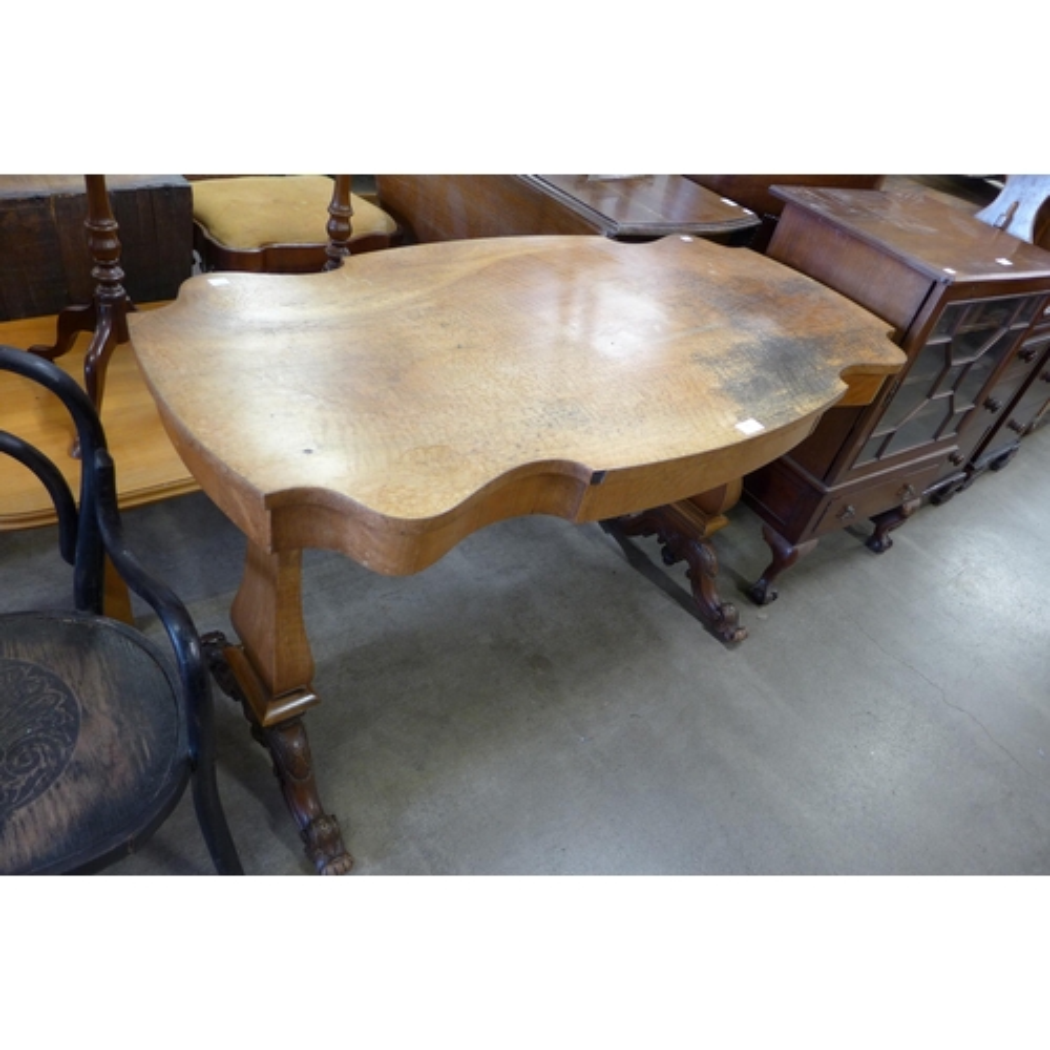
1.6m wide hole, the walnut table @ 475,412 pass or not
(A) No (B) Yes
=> B
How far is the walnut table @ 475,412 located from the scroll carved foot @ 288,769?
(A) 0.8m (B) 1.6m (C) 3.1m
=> A
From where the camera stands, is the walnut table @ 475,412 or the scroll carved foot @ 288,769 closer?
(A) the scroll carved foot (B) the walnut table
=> B
